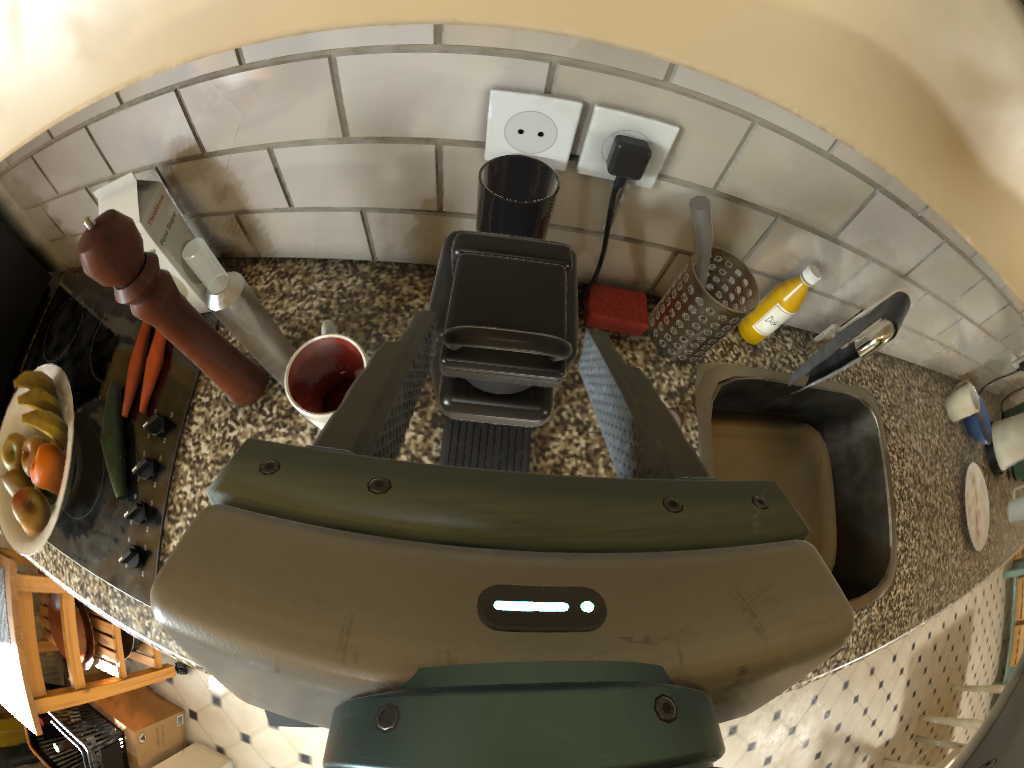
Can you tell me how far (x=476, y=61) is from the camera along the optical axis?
0.866 feet

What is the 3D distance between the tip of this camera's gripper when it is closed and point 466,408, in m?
0.085

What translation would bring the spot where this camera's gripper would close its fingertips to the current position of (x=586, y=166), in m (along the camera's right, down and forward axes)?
(0.076, -0.197, 0.150)

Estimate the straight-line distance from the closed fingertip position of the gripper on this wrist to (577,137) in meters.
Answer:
0.260

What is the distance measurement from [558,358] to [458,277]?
9.0cm

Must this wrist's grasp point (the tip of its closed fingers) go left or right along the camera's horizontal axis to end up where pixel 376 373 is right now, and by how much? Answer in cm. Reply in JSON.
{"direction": "left", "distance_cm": 4.6}

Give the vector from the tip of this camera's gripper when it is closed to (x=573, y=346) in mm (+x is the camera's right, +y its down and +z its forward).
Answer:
(48, -6, 98)

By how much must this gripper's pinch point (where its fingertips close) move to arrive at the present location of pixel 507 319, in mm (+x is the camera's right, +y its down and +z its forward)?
(-2, -17, 37)

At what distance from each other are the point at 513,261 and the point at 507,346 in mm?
98

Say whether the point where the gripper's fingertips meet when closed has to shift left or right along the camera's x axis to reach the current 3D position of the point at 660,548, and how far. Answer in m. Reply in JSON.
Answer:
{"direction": "right", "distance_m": 0.028}

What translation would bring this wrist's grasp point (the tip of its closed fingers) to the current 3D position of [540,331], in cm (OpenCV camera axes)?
(1.9, -1.0, 3.6)

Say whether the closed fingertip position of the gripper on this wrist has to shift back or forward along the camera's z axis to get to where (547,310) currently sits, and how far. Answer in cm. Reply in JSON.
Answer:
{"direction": "forward", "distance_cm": 4.2}

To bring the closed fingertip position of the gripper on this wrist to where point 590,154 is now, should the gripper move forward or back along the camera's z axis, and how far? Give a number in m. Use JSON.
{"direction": "forward", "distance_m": 0.136}

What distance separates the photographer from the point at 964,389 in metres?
0.531

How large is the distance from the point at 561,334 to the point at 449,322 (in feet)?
0.227

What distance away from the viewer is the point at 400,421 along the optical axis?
130mm

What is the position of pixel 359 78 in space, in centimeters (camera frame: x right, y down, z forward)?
(-14.1, -28.2, 27.4)

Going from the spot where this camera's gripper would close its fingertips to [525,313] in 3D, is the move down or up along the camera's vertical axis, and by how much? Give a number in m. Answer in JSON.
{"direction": "up", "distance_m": 0.021}

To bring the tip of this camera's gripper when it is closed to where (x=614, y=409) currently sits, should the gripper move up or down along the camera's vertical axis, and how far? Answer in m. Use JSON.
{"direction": "down", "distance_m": 0.032}

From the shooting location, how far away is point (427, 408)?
1.509 feet
